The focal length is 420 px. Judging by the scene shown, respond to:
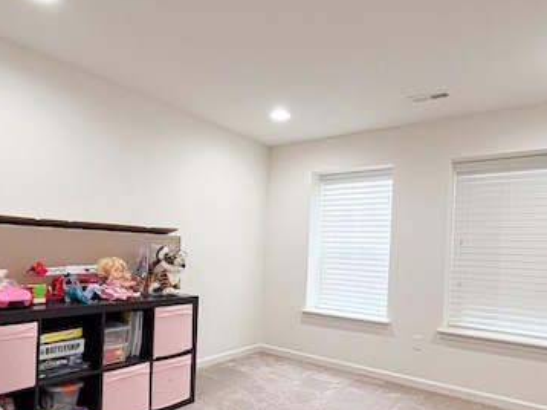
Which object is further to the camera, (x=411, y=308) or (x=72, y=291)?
(x=411, y=308)

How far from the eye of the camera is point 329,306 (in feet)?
14.3

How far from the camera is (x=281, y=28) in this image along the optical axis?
244 cm

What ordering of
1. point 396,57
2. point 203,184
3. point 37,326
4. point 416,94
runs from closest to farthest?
point 37,326, point 396,57, point 416,94, point 203,184

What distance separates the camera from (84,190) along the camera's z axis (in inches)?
122

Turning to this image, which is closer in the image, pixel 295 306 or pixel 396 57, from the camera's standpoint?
pixel 396 57

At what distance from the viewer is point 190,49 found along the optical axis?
2.73 metres

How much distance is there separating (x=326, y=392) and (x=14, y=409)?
222 centimetres

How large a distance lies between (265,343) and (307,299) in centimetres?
75

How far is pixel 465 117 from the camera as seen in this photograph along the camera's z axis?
363 centimetres

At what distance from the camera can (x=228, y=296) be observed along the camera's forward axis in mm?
4219

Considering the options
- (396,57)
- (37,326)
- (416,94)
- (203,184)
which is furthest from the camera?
(203,184)

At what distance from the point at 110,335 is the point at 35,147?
4.35ft

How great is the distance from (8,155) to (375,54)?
2.35m

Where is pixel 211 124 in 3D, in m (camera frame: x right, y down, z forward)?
(-0.59, -0.74, 4.18)

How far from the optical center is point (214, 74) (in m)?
3.06

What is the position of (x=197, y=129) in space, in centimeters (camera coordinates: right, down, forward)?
(-70, -67, 403)

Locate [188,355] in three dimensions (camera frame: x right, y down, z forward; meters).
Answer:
(-0.64, 1.15, 3.06)

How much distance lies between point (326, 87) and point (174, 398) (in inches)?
99.4

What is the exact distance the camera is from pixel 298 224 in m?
4.52

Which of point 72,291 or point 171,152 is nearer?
point 72,291

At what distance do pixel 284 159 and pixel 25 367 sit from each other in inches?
128

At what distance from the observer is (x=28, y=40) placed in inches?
108
